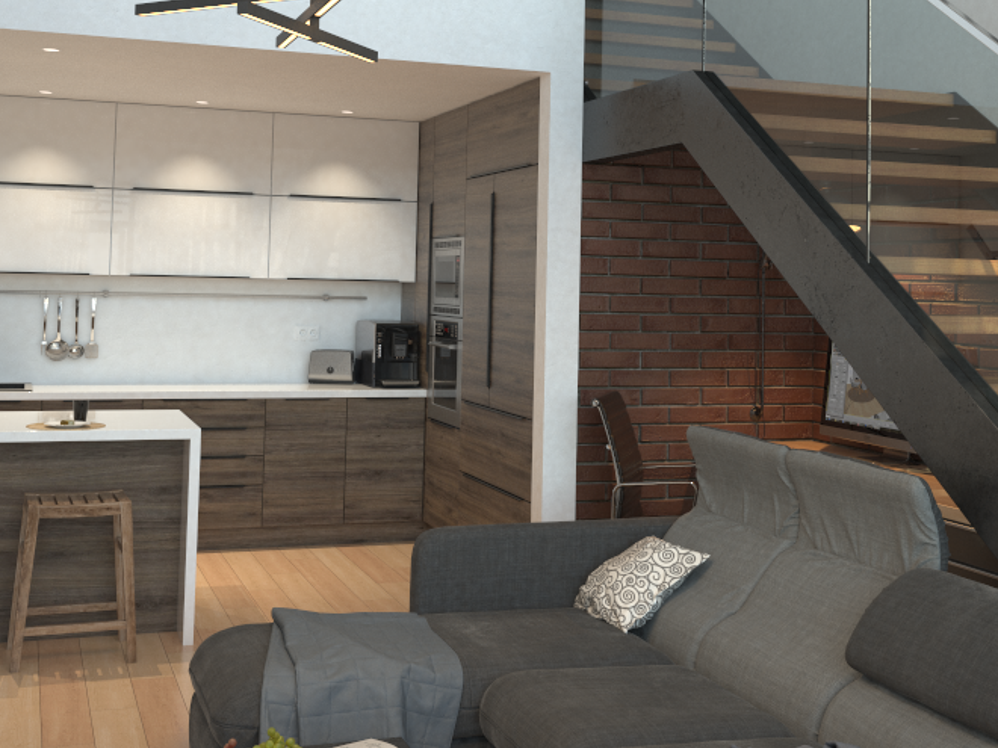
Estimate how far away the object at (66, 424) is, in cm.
531.4
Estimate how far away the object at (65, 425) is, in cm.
535.3
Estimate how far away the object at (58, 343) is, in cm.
745.6
